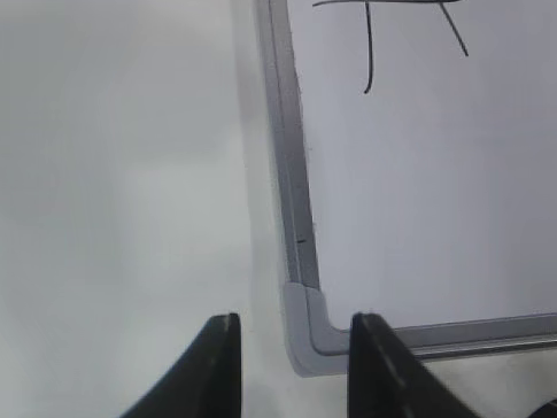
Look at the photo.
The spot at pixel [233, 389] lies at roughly 10.4 centimetres from the camera.
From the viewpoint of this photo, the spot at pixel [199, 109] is 36.6 centimetres away.
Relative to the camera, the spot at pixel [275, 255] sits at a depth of 34.4 centimetres.
